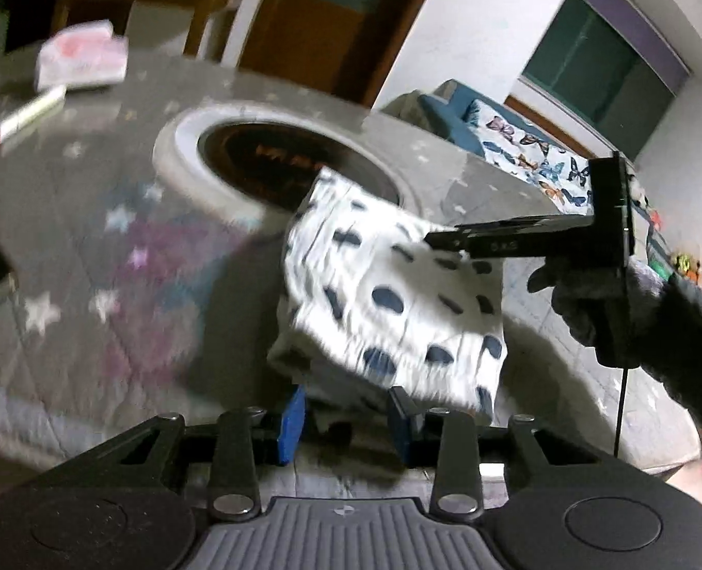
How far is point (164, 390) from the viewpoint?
0.538 feet

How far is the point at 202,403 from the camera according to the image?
0.169 meters

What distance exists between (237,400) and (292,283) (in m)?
0.064

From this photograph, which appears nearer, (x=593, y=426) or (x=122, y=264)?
(x=122, y=264)

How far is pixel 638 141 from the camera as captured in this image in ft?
9.576

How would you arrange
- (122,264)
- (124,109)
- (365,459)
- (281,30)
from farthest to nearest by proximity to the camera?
1. (281,30)
2. (124,109)
3. (122,264)
4. (365,459)

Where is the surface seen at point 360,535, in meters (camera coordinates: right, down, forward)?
(0.002, 0.040, 0.052)

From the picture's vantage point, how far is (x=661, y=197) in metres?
2.700

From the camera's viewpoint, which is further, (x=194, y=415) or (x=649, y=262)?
(x=649, y=262)

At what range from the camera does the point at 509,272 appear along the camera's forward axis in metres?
0.411

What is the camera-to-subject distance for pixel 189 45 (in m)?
1.237

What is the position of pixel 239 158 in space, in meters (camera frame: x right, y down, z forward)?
(-0.113, -0.130, 0.364)

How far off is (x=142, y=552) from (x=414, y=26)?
245.7 centimetres

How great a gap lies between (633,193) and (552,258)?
127.30 inches

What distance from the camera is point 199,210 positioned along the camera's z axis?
0.272m

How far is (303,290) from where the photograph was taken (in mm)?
183

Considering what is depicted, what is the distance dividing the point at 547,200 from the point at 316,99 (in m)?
0.564

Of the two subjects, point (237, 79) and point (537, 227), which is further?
point (237, 79)

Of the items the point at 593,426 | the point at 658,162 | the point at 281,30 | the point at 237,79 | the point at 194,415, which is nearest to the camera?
the point at 194,415

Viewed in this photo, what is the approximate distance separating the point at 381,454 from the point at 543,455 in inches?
5.16

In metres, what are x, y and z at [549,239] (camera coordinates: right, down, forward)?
(0.149, -0.035, 0.259)

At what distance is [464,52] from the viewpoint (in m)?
1.980

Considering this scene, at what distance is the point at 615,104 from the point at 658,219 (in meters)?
1.165
